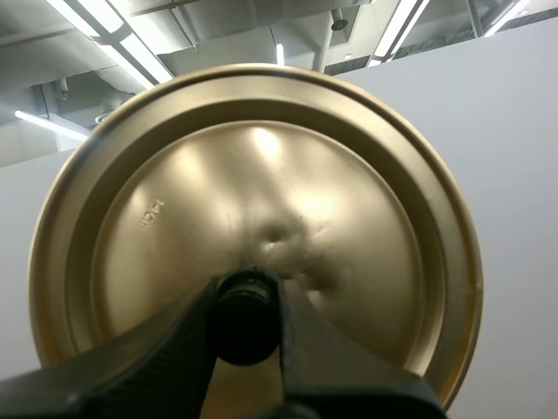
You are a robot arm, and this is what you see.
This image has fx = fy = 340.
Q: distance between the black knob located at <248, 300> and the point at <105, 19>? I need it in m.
2.09
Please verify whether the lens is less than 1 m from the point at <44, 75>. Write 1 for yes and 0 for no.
0
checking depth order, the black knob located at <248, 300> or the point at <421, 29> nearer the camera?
black knob located at <248, 300>
